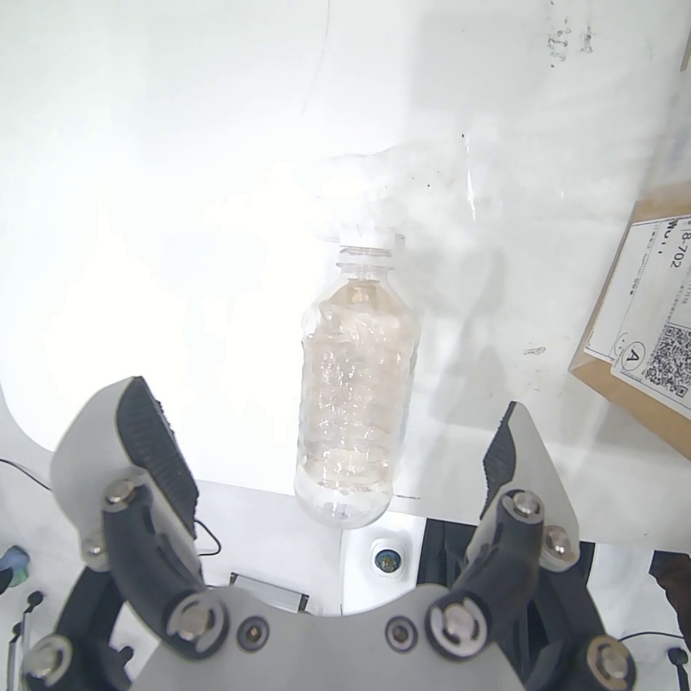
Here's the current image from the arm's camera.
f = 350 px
Tell me the actual length of the bottle.
(A) 15 inches (B) 7 inches
(B) 7 inches
In this image, is the bottle narrower than 1 inch?
(A) No (B) Yes
(A) No
What's the range from the camera to the bottle?
(A) 2 inches (B) 4 inches (C) 7 inches (D) 1 inch
(C) 7 inches
